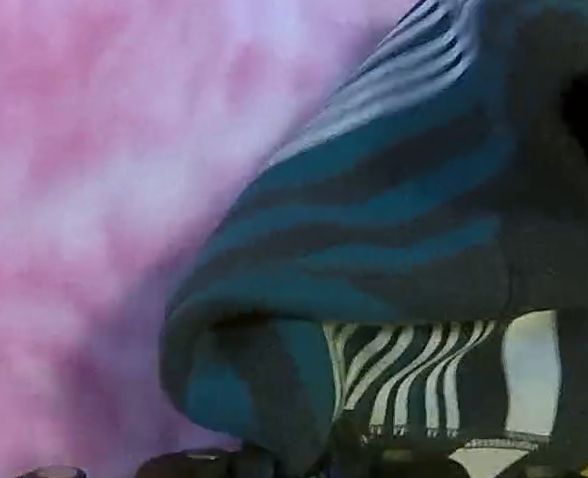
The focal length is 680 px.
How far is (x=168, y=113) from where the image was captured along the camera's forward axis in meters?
0.184

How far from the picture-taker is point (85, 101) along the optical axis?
17.4cm

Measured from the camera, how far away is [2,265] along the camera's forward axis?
0.520ft

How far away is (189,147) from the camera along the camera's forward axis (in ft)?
0.604

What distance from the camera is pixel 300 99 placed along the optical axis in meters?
0.205

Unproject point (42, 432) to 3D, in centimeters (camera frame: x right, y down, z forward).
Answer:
(-6.2, 4.6, 15.3)

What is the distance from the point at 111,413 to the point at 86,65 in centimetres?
9.3

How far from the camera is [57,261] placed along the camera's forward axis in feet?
0.539

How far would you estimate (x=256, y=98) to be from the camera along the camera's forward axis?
19.7 cm

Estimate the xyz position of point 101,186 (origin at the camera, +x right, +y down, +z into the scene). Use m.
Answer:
(-0.050, -0.014, 0.172)

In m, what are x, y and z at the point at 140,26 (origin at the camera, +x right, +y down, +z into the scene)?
(-0.044, -0.061, 0.186)

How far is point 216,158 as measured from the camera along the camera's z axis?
0.612ft

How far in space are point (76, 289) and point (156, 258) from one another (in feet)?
0.075

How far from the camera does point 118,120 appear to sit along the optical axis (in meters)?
0.177

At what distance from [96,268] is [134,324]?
1.7 centimetres

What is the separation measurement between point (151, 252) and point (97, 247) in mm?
14

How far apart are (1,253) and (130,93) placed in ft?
0.183
